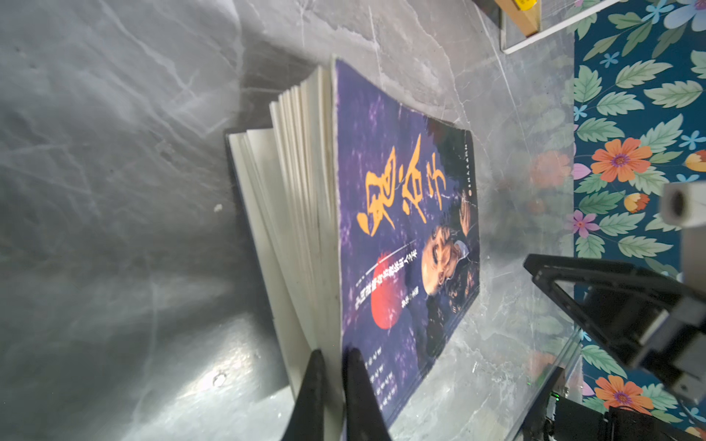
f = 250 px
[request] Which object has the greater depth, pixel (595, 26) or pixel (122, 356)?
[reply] Pixel (595, 26) is more distant.
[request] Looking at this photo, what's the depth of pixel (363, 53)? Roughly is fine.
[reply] I'd estimate 16 cm.
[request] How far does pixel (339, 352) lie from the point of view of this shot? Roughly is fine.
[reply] Maybe 9 cm.
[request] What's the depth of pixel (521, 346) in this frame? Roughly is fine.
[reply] Pixel (521, 346) sits about 36 cm away.
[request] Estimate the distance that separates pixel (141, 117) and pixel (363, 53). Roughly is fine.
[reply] I'd say 13 cm.
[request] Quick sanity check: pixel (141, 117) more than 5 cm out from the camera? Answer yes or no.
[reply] Yes.
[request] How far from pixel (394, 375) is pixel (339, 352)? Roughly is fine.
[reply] Roughly 6 cm in a straight line.
